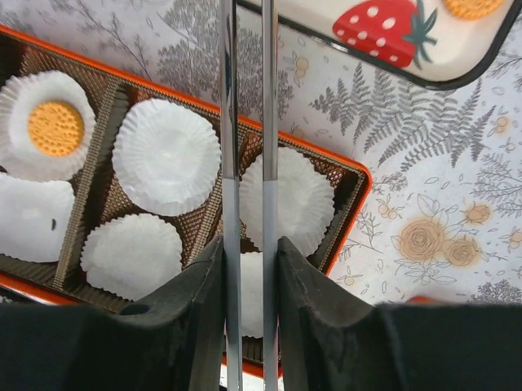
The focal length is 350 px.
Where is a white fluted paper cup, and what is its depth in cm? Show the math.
Pixel: (167, 151)
Edges: (116, 140), (215, 177)
Size in pixels = sqrt((215 - 116)^2 + (177 - 140)^2) = 106 px
Physical size ≈ 9.0 cm
Depth = focal length * physical size / size in pixels = 350 * 9.0 / 106 = 29.7 cm
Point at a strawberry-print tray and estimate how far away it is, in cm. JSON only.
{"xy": [436, 48], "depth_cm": 29.0}
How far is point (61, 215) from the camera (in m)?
0.333
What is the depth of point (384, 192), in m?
0.323
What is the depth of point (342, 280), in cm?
34.3
